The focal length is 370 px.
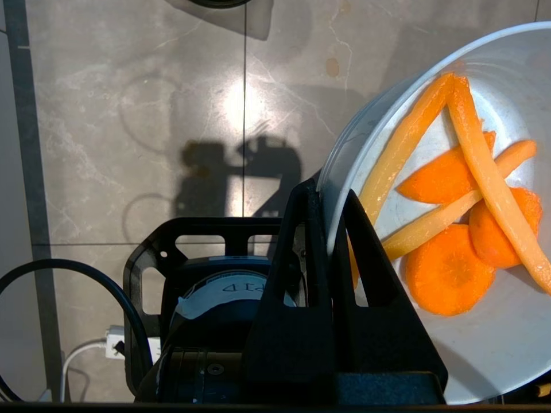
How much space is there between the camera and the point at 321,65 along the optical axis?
0.727 m

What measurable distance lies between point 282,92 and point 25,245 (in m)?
0.517

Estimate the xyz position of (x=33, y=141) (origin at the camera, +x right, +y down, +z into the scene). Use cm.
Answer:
(-43.9, -11.7, 69.5)

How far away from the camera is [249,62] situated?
2.342 feet

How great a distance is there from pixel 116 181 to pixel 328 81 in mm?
451

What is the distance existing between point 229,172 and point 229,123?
9.4 centimetres

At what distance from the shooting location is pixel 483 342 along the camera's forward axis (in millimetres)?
203

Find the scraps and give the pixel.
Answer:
[461,224]

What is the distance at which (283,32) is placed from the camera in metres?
0.711

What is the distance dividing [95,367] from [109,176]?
1.344ft

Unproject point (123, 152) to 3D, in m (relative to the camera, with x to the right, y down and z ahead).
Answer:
(-0.285, -0.100, 0.716)

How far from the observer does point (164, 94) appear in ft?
2.315

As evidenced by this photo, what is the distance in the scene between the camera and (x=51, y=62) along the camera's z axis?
67.6 cm

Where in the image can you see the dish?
(524, 172)

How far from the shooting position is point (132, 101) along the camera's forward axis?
70.2 cm

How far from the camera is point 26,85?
0.678 metres
